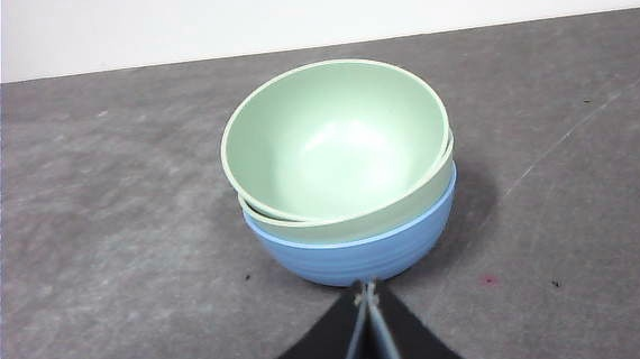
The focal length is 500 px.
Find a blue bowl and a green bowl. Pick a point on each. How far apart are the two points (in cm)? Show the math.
Blue bowl: pixel (377, 257), depth ≈ 27.7 cm
Green bowl: pixel (332, 140), depth ≈ 36.2 cm
Gap in the image plane ≈ 7.9 cm
Depth gap = 36.2 − 27.7 = 8.5 cm
Total distance = √(gap in the image plane² + depth gap²) = √(7.9² + 8.5²) = 11.6 cm
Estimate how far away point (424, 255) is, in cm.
33.4
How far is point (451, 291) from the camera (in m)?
0.30
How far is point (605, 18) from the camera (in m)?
0.66
